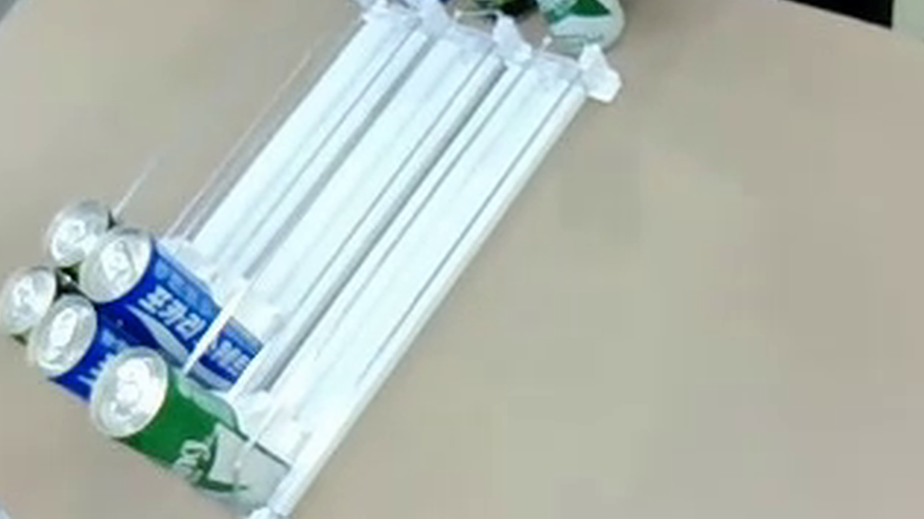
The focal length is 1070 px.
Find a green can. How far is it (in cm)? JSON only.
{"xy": [156, 411], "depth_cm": 54.3}
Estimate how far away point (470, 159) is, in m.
0.722
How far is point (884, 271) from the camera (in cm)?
57.7
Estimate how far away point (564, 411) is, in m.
0.612
